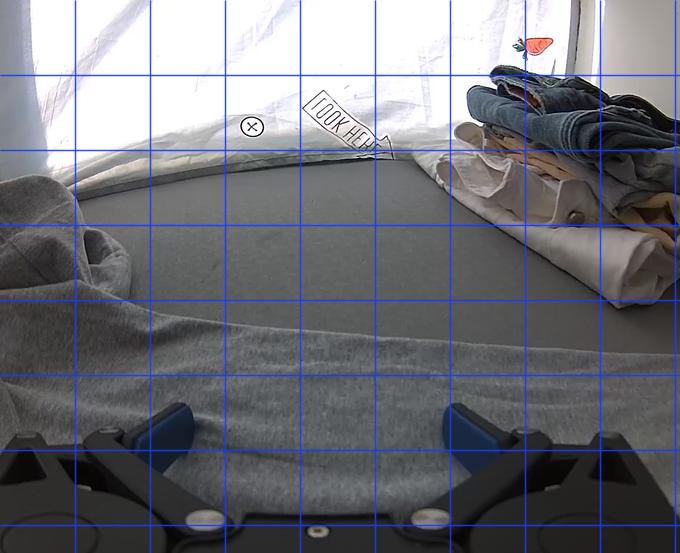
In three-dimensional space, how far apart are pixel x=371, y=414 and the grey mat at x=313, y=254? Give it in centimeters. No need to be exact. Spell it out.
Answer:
Fourteen centimetres.
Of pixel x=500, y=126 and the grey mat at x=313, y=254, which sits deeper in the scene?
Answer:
Pixel x=500, y=126.
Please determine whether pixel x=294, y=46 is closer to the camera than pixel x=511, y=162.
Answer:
No.
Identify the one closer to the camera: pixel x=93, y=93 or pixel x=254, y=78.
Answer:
Pixel x=93, y=93.
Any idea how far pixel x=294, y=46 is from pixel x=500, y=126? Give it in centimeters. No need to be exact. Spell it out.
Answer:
Twenty-six centimetres.
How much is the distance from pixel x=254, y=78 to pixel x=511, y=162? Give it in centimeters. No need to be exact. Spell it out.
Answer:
Thirty-one centimetres.
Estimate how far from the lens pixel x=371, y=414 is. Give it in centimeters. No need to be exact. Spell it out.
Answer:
Fifteen centimetres.
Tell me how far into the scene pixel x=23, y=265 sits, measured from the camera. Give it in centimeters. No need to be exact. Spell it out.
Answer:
Sixteen centimetres.
